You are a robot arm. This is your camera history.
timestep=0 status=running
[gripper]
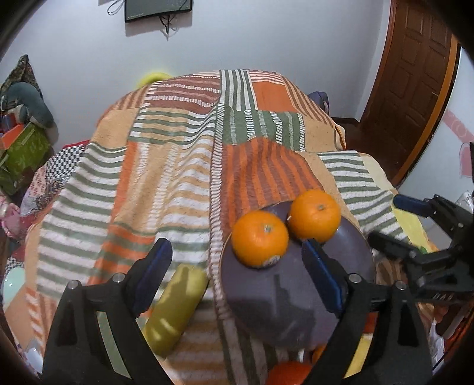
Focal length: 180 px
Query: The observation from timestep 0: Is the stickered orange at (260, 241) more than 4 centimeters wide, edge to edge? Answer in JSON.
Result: {"estimate": true}
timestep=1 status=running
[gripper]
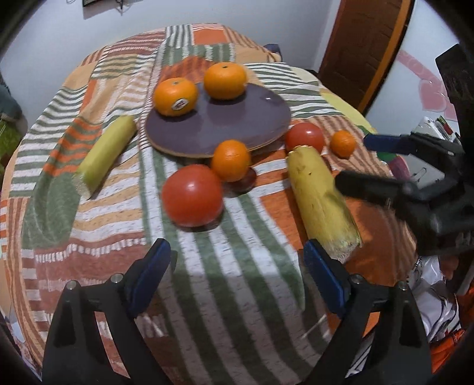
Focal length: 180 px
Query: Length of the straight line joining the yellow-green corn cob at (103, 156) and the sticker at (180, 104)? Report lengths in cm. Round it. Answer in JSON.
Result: {"estimate_cm": 11}
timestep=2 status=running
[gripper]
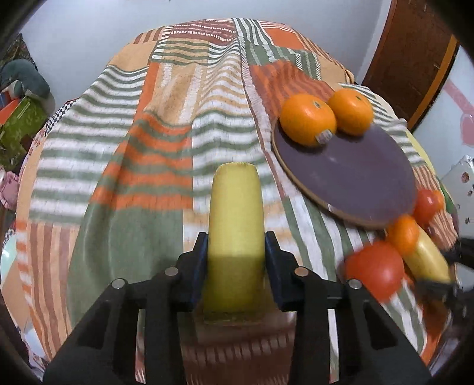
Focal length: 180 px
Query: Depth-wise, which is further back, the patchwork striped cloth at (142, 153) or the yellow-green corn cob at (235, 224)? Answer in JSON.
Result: {"estimate": "patchwork striped cloth"}
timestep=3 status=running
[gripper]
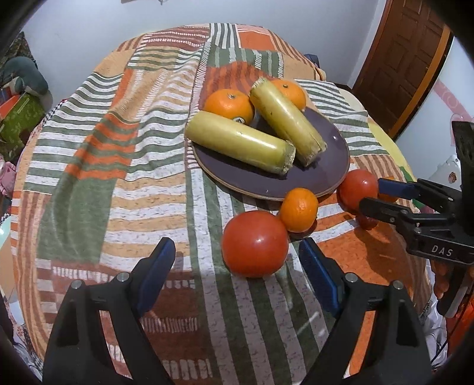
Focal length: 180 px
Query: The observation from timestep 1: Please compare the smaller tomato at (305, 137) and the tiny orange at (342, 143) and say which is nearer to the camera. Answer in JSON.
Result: {"estimate": "smaller tomato"}
